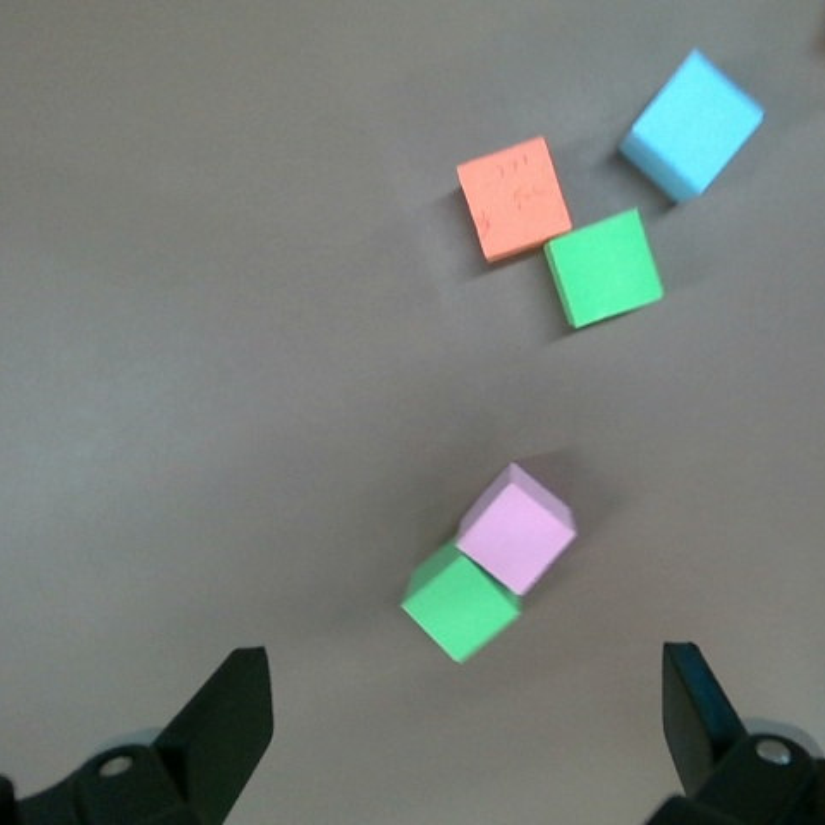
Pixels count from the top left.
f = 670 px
Prompt: Along the horizontal axis, does the blue block near x=700, y=119 sit right of the gripper? Return JSON.
Response: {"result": true}

Prompt: In the frame, is the orange block near x=513, y=188 to the right or to the left of the blue block near x=700, y=119? Return JSON.
Response: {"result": "left"}

Prompt: Tell me: left or right, which way does the green block near x=604, y=267 have to move in this photo to be in line with the gripper? Return JSON.
Response: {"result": "left"}

Prompt: To put the green block near x=604, y=267 at the blue block near x=700, y=119, which way in the frame must it move? Answer with up or down. Return JSON.
Response: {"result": "up"}

Prompt: right or left: where does the blue block near x=700, y=119 have to go to get to the pink block near x=516, y=528? Return JSON.
Response: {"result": "left"}

Prompt: To avoid the orange block near x=513, y=188, does the gripper need to move down or up in the image? Return JSON.
Response: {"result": "down"}

